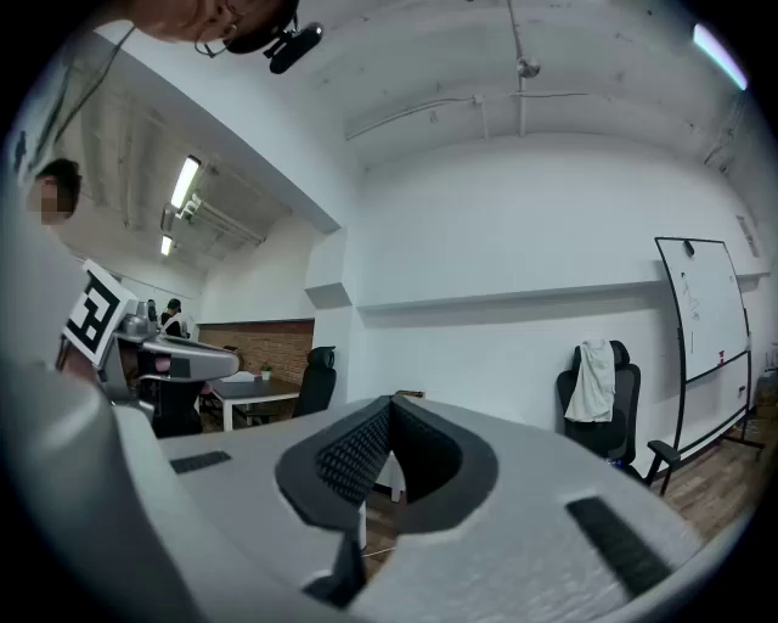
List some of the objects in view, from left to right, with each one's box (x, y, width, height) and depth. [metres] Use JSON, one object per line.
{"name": "white table", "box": [212, 377, 88, 55], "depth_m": 1.008}
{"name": "white towel", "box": [221, 371, 35, 12], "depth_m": 1.446}
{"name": "black office chair", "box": [293, 347, 44, 70], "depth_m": 1.139}

